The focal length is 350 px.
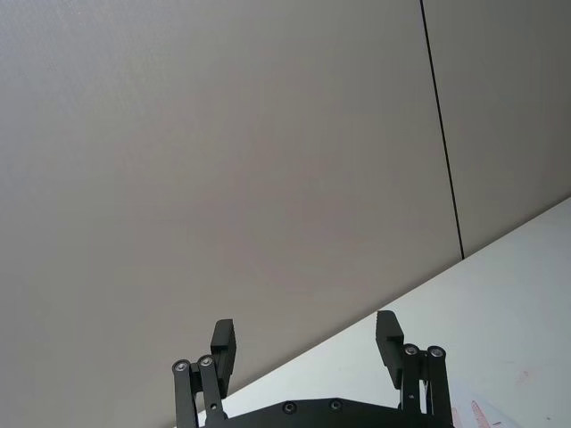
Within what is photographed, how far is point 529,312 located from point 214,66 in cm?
42.5

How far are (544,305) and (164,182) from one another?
0.43 metres

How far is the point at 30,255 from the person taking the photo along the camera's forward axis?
1.063ft

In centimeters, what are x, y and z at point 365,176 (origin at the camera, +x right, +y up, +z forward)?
(10.9, 5.2, 47.4)

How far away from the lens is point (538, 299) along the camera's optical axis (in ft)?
1.27

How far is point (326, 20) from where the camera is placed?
41.1cm

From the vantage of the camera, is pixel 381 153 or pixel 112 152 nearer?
pixel 112 152

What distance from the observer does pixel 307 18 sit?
40.0 centimetres

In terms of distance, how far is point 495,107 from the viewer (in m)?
0.56

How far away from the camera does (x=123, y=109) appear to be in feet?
1.10

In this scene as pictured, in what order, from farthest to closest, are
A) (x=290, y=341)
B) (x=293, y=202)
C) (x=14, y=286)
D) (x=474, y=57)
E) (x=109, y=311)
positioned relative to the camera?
(x=474, y=57)
(x=290, y=341)
(x=293, y=202)
(x=109, y=311)
(x=14, y=286)

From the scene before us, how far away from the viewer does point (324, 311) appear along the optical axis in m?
0.48

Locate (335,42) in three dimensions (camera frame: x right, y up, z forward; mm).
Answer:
(61, 209, 421)

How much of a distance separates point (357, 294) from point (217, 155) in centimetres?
27.9

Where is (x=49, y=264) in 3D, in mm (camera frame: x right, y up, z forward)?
(-224, -47, 332)

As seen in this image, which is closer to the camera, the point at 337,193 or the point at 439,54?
the point at 337,193

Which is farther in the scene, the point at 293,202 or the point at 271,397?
the point at 293,202

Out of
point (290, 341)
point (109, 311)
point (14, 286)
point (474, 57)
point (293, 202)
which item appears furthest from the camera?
point (474, 57)

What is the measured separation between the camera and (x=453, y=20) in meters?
0.49

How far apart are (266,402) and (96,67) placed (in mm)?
361

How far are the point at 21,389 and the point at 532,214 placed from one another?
811mm

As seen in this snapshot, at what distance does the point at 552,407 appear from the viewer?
0.924 ft

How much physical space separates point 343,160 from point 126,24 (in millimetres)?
280
